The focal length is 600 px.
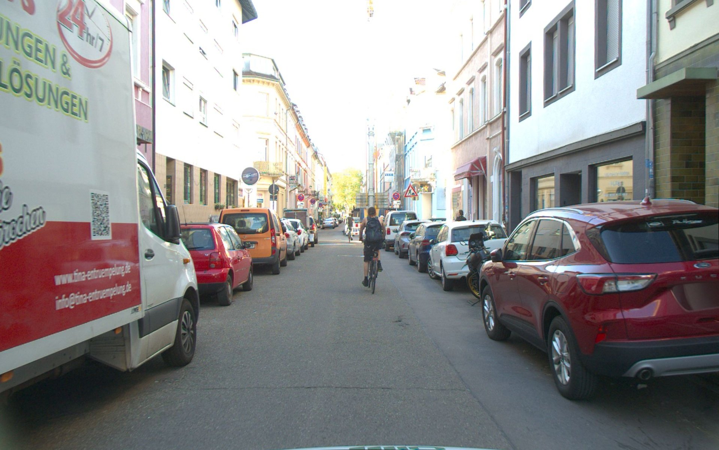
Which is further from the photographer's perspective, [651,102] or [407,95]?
[407,95]

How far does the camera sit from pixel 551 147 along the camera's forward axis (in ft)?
57.1

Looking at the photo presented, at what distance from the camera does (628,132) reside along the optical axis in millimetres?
12259

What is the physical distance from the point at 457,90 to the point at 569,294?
2841cm

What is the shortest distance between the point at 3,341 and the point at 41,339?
0.33m

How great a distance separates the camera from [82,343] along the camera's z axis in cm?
375

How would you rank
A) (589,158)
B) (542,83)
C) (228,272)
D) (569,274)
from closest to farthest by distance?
(569,274) < (228,272) < (589,158) < (542,83)

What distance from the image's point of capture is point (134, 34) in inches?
197

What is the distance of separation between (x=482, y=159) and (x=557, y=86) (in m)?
7.65

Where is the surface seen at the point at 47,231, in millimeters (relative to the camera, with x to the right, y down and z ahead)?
(-1818, 54, 3456)

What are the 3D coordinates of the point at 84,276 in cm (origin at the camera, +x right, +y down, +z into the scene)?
(-181, 34, 390)

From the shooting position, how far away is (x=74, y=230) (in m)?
3.76

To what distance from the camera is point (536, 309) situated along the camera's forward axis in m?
6.39

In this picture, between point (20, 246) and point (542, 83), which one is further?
point (542, 83)

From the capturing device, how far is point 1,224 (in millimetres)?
2993

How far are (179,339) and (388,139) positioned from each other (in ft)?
189

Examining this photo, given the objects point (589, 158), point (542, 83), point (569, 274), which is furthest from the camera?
point (542, 83)

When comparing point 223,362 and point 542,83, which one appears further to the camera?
point 542,83

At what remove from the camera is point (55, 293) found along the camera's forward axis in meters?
3.51

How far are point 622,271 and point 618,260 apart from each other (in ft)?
0.35

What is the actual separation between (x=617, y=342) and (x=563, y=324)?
32.5 inches

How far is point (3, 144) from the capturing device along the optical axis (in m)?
3.05

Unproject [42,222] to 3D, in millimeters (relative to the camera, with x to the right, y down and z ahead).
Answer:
(-1802, 8, 3371)
